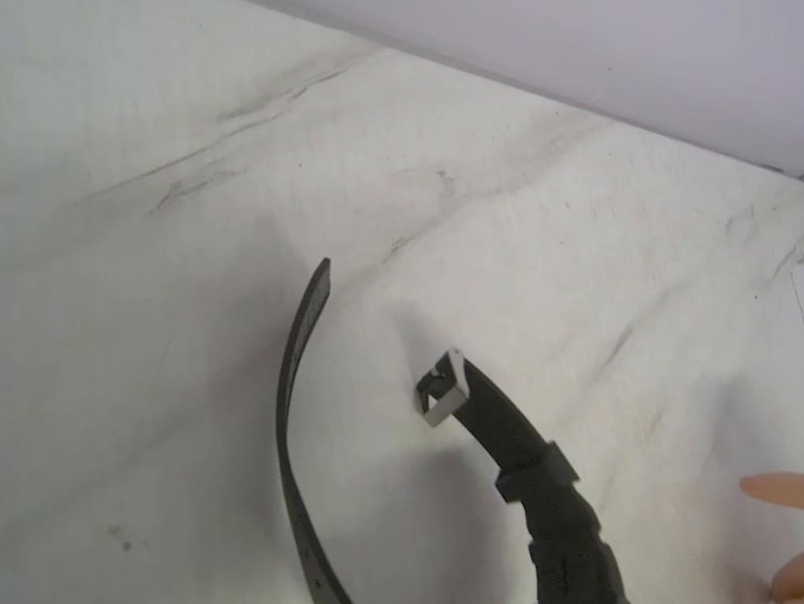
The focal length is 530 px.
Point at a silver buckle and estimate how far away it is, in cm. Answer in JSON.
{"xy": [457, 394], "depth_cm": 15.6}
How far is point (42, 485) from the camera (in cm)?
11.6
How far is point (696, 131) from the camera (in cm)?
35.2
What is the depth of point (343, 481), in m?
0.152
